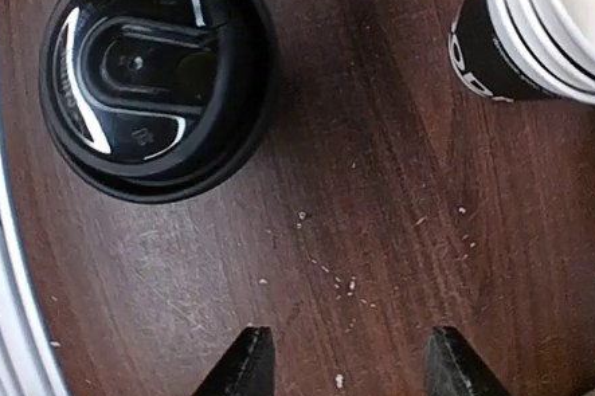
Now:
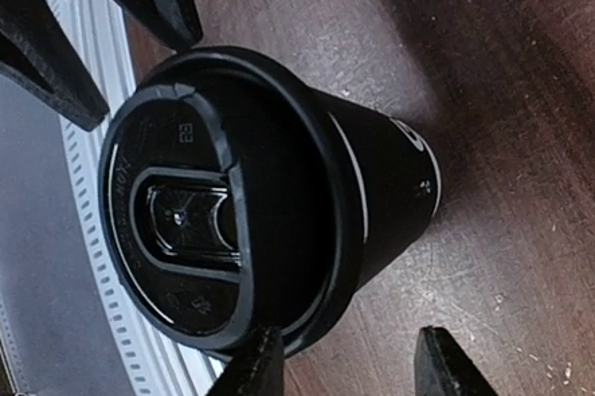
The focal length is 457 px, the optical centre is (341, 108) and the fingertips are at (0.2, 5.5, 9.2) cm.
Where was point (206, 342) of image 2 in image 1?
[136, 170]
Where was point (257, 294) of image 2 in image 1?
[215, 119]
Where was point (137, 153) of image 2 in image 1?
[109, 3]
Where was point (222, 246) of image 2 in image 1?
[176, 89]
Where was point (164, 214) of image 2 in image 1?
[118, 59]
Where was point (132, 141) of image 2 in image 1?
out of view
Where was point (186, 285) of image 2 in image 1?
[127, 118]
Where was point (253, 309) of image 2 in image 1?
[208, 132]
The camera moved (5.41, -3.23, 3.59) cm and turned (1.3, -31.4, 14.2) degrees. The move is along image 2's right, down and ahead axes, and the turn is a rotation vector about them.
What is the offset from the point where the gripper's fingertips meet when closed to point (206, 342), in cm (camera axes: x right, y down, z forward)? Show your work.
In image 1: (136, 170)
Lens distortion: noticeable, but triangulation still works here
Corrected for the turn = (136, 170) rotated by (-1.3, 31.4, -14.2) degrees = (417, 191)
Disparity in x = 417 - 206 = 211 px
Pixels from centre = 417 - 341 = 76 px
Depth = (focal length · move right - pixels from centre · move ahead) / disparity = (457 · 5.41 - 76 · 3.59) / 211 = (2472.37 - 272.84) / 211 = 2199.53 / 211 = 10.4 cm
Right of the camera ≈ -3.5 cm
Down from the camera ≈ 6.1 cm
From the fingertips = (right, down, depth) - fingertips = (-3.5, 6.1, 10.4) - (0.2, 5.5, 9.2) = (-3.7, 0.6, 1.2) cm
Between the fingers? maybe
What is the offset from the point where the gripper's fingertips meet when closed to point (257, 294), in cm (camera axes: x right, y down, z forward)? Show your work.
In image 1: (215, 119)
Lens distortion: noticeable, but triangulation still works here
Corrected for the turn = (215, 119) rotated by (-1.3, 31.4, -14.2) degrees = (477, 129)
Disparity in x = 477 - 257 = 220 px
Pixels from centre = 477 - 341 = 136 px
Depth = (focal length · move right - pixels from centre · move ahead) / disparity = (457 · 5.41 - 136 · 3.59) / 220 = (2472.37 - 488.24) / 220 = 1984.13 / 220 = 9.0 cm
Right of the camera ≈ -1.8 cm
Down from the camera ≈ 3.9 cm
From the fingertips = (right, down, depth) - fingertips = (-1.8, 3.9, 9.0) - (0.2, 5.5, 9.2) = (-2.0, -1.6, -0.2) cm
Between the fingers? maybe
